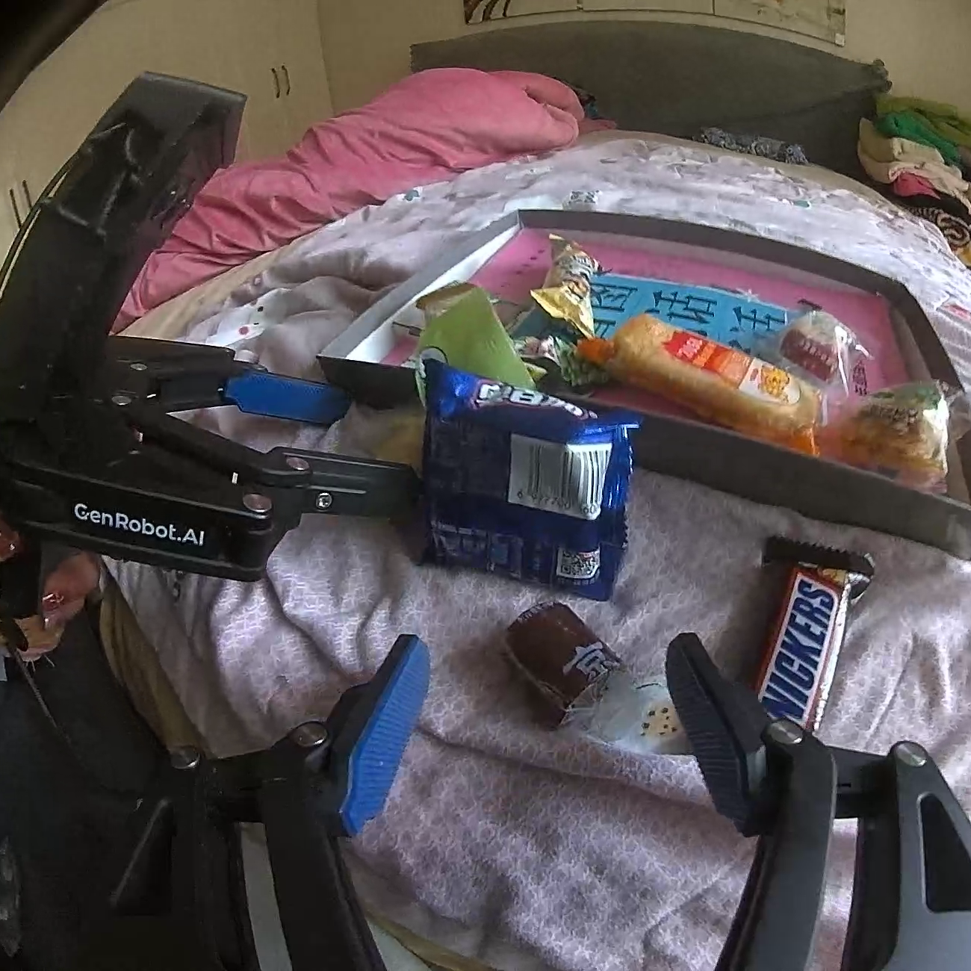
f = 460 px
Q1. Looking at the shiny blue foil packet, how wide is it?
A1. 0.063m.

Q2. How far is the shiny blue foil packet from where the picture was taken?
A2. 0.128m.

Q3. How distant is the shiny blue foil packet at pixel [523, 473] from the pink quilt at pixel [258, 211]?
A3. 0.713m.

